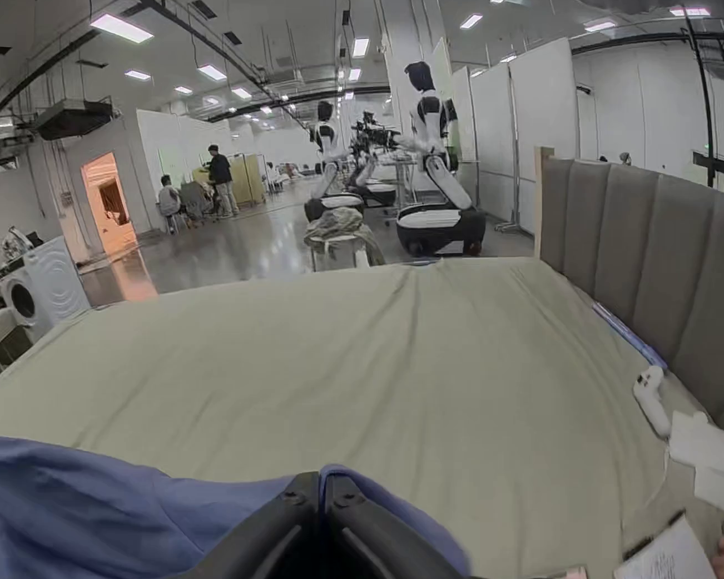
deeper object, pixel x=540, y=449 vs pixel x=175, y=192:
Pixel x=175, y=192
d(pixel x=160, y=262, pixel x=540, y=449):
479 cm
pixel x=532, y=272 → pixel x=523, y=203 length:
254 cm
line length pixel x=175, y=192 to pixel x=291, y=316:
655 cm
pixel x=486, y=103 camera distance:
324 cm
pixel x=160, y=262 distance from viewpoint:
394 cm
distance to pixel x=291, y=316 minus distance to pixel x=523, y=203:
-224 cm
